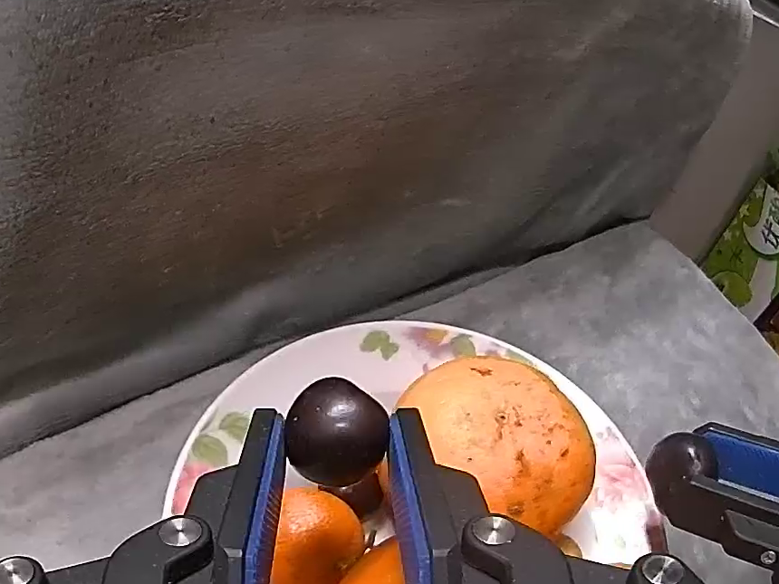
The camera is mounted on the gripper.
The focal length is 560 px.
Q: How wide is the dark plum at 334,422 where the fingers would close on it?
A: approximately 0.9 in
